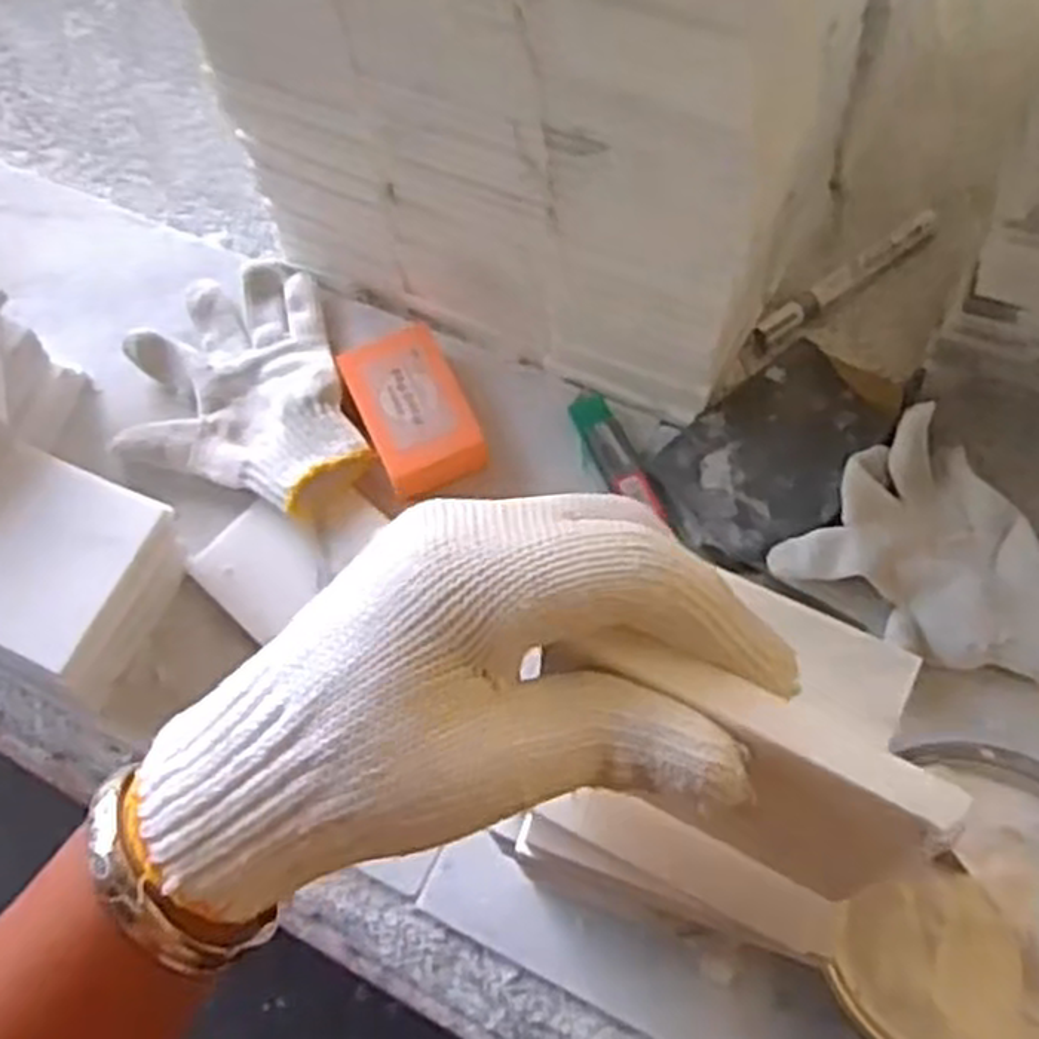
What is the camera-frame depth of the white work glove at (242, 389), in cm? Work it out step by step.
Edge pixels: (113, 448), (371, 448)
Physical span across the line of sight: about 15.6 cm
Span in pixels = 371 - 113 = 258 px
Focal length: about 1110 px
Distance from the camera = focal length * physical span / span in pixels = 1110 * 15.6 / 258 = 67.1 cm
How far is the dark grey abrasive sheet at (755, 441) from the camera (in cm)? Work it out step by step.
Edge pixels: (680, 535), (863, 397)
Physical span across the line of sight: about 13.3 cm
Span in pixels = sqrt((863 - 680)^2 + (535 - 397)^2) = 229 px
Distance from the camera = focal length * physical span / span in pixels = 1110 * 13.3 / 229 = 64.5 cm
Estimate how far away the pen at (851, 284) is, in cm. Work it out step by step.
Edge pixels: (753, 344), (937, 216)
Physical span across the line of sight: about 14.0 cm
Span in pixels = sqrt((937 - 753)^2 + (344 - 216)^2) = 224 px
Distance from the camera = focal length * physical span / span in pixels = 1110 * 14.0 / 224 = 69.4 cm
